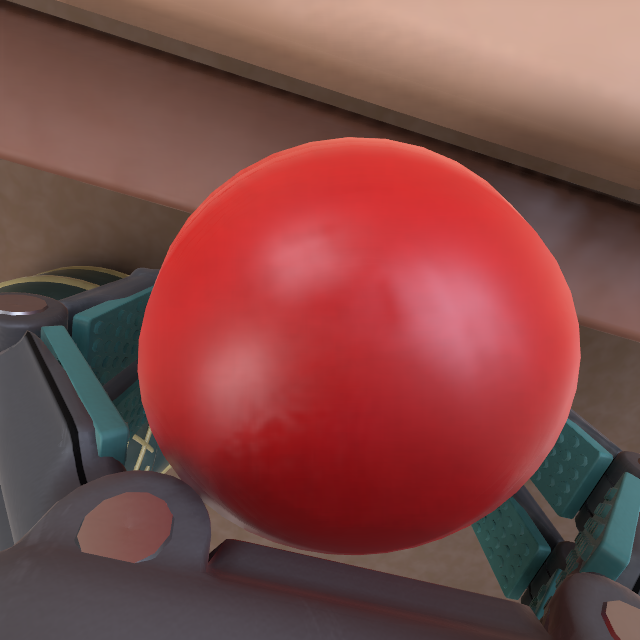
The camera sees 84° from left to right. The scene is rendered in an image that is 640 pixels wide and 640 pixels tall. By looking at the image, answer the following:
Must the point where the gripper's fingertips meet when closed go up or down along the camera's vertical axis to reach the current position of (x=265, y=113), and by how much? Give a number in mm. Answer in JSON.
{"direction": "up", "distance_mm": 94}

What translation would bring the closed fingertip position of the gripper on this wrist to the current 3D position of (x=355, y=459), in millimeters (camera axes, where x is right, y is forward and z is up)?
(1, -97, 12)

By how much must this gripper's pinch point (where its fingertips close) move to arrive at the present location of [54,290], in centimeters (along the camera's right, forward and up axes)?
(-53.3, 57.7, 8.2)

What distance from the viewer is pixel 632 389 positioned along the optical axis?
95.9 centimetres

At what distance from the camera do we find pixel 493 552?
10.4cm

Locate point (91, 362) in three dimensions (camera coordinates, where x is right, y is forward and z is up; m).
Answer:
(-0.050, 0.076, -0.009)

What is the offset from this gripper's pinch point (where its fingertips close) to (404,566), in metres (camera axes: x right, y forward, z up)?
(0.279, 1.046, -0.798)

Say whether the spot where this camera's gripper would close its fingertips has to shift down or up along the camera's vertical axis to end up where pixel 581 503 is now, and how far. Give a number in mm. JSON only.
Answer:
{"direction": "down", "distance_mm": 21}

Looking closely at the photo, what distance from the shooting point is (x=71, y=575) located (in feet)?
0.09

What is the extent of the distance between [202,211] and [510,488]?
4.3cm

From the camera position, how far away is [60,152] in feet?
0.41

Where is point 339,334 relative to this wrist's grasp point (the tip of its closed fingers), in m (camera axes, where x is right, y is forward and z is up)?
(-0.001, -0.100, 0.022)

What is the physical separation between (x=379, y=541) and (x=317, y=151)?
3.9cm

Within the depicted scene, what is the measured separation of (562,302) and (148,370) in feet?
0.13

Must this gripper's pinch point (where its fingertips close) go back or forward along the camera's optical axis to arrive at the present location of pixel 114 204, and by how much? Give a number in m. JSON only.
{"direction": "forward", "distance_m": 0.691}

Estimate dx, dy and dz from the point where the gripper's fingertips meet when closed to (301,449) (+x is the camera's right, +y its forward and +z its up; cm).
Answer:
(-0.4, -9.7, 1.2)

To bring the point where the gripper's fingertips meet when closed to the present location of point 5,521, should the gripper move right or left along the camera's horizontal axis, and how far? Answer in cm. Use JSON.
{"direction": "left", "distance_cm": 6.0}

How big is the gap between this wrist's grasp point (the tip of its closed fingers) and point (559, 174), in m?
0.92

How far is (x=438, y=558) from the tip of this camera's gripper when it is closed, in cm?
134.2

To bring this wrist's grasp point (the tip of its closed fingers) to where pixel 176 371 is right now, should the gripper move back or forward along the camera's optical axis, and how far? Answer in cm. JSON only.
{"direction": "back", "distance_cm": 9.5}
